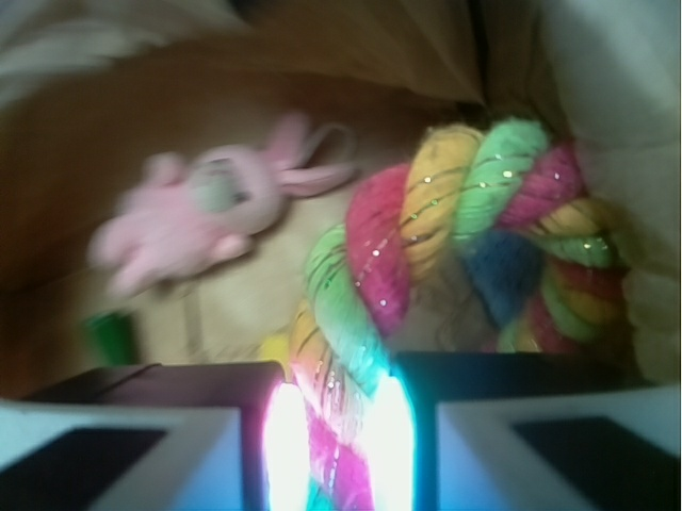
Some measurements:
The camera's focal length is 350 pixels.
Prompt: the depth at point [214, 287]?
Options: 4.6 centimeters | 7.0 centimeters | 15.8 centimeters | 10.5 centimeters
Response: 15.8 centimeters

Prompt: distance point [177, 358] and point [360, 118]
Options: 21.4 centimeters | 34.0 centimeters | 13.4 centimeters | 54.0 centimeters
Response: 13.4 centimeters

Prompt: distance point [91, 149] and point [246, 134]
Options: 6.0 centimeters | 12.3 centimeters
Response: 6.0 centimeters

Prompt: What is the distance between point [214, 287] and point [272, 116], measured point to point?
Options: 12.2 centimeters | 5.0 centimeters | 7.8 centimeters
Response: 7.8 centimeters

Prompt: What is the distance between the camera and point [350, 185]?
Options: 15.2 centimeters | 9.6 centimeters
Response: 15.2 centimeters

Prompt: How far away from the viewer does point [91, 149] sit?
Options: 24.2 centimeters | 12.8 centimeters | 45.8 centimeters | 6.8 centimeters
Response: 12.8 centimeters

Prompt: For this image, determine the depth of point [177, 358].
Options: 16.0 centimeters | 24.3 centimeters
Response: 16.0 centimeters

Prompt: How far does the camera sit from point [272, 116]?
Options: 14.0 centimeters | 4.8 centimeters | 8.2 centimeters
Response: 14.0 centimeters

